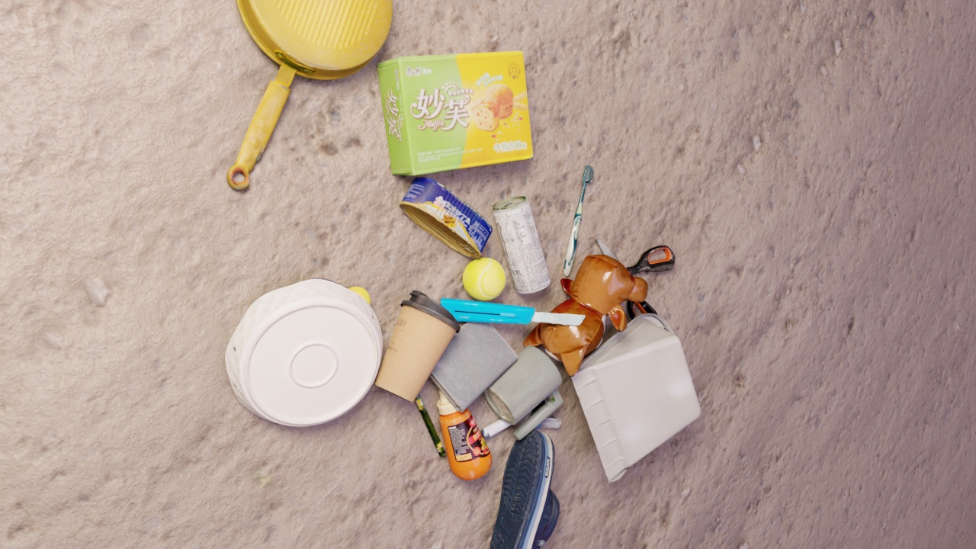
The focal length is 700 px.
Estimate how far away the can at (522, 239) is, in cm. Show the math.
Edge pixels: (507, 198), (535, 293)
True span parallel to the image plane ≈ 15.5 cm
Span in the image = √((535 − 507)² + (293 − 198)²) = 99 px
Depth = focal length × true span / span in the image = 700 × 15.5 / 99 = 109.6 cm
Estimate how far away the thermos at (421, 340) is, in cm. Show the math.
Edge pixels: (437, 302), (383, 389)
True span parallel to the image plane ≈ 14.5 cm
Span in the image = √((437 − 383)² + (389 − 302)²) = 102 px
Depth = focal length × true span / span in the image = 700 × 14.5 / 102 = 99.5 cm
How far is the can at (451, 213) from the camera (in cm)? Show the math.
Edge pixels: (408, 188), (485, 246)
True span parallel to the image plane ≈ 13.8 cm
Span in the image = √((485 − 408)² + (246 − 188)²) = 96 px
Depth = focal length × true span / span in the image = 700 × 13.8 / 96 = 100.6 cm
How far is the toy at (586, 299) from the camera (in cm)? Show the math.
Edge pixels: (621, 263), (555, 356)
True span parallel to the image plane ≈ 18.6 cm
Span in the image = √((621 − 555)² + (356 − 263)²) = 114 px
Depth = focal length × true span / span in the image = 700 × 18.6 / 114 = 114.2 cm
